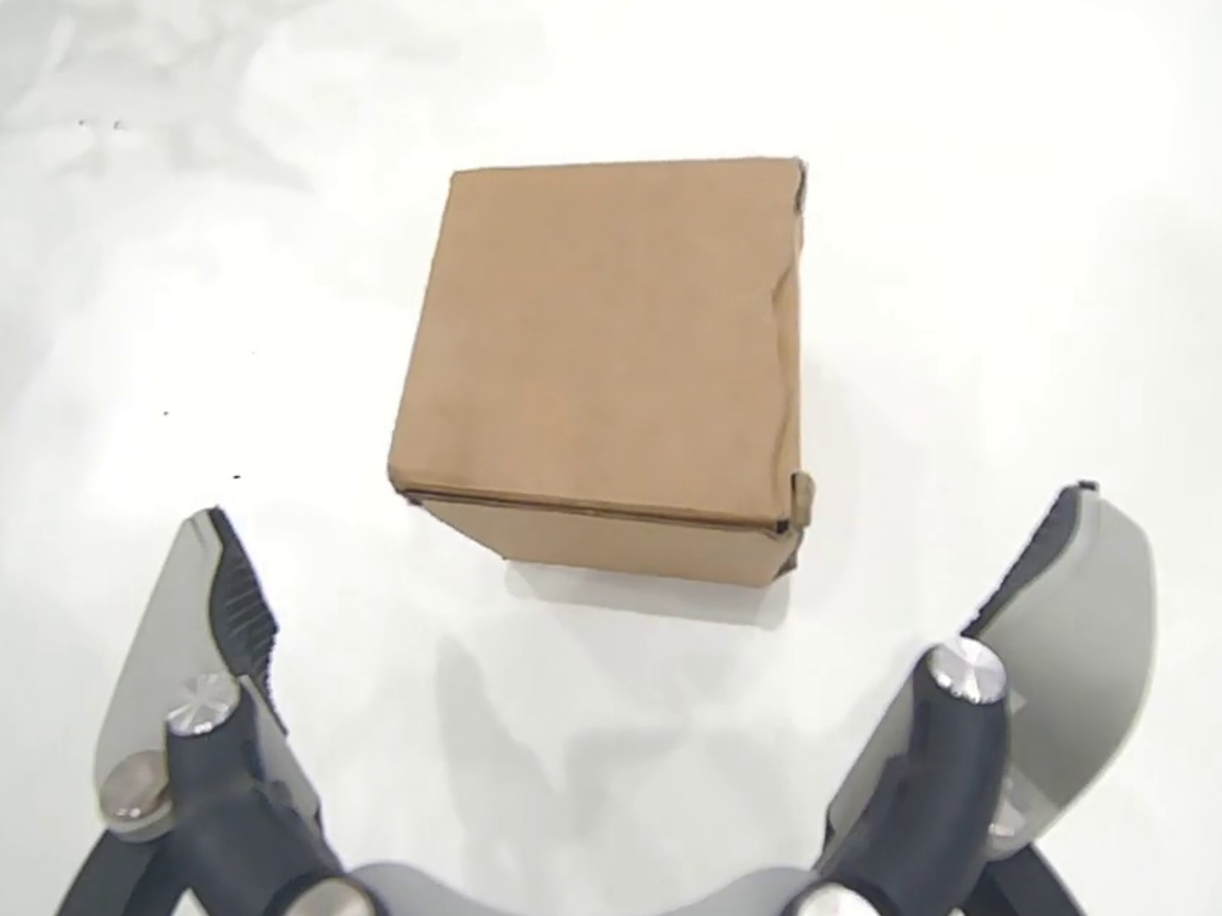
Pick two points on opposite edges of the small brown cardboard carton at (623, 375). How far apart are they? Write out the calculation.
Physical size ≈ 8.4 cm
Endpoints: (406, 380), (800, 371)
Size in pixels = √((800 - 406)² + (380 - 371)²) = 394 px
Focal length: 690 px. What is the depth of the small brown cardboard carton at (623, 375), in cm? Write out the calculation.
Depth = focal length · physical size / size in pixels = 690 · 8.4 / 394 = 14.7 cm
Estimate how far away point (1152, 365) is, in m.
0.20
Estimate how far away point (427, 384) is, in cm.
14.9
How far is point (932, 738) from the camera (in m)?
0.07
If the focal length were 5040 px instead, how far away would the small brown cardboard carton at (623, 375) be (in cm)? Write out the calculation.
Depth = focal length · physical size / size in pixels = 5040 · 8.4 / 394 = 107.5 cm
